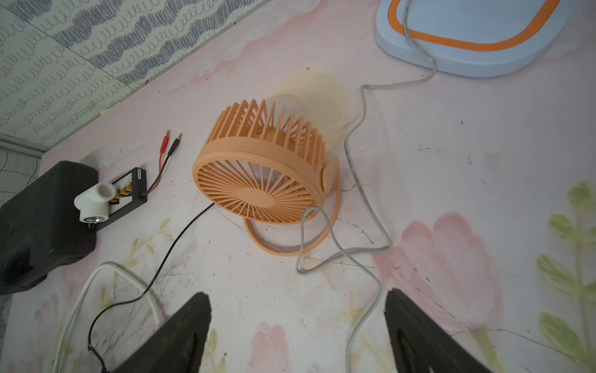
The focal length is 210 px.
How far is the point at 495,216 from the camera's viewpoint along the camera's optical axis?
202 millimetres

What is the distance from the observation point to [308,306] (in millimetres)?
245

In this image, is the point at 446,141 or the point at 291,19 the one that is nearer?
the point at 446,141

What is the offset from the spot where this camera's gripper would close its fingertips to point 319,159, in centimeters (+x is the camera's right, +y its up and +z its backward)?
(2.1, 7.0, -9.2)

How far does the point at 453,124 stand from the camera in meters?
0.236

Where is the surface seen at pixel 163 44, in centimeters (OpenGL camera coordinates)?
(-29.2, 28.6, -46.3)

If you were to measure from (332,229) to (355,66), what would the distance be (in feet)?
0.717

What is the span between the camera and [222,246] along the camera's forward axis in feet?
1.013

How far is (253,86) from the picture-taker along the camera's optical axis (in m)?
0.366

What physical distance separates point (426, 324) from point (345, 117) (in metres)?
0.252

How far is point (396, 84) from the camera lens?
0.885 feet

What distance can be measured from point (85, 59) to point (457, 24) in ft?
2.252

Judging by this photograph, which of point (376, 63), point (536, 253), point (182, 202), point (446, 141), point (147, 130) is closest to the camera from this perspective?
point (536, 253)

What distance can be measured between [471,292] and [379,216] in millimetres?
101

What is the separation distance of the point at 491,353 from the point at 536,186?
0.148 m

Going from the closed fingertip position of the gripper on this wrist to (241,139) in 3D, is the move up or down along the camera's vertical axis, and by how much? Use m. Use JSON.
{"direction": "up", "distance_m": 0.082}

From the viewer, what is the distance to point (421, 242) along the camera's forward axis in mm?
219

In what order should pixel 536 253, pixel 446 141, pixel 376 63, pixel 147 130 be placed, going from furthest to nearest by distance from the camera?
pixel 147 130, pixel 376 63, pixel 446 141, pixel 536 253

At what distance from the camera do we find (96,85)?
508mm

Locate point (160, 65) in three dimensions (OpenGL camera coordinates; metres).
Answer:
(-0.324, 0.262, -0.500)

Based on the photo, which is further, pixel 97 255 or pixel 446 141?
pixel 97 255

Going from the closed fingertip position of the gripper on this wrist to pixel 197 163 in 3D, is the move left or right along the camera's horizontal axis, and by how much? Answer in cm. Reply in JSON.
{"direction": "left", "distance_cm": 8.4}

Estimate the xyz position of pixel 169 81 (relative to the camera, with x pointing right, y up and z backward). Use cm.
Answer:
(-28.1, 21.0, -46.5)

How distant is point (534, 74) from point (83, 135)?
34.61 inches

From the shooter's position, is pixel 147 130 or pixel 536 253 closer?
pixel 536 253

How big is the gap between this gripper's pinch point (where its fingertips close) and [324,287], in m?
0.164

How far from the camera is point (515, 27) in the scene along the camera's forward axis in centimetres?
21.7
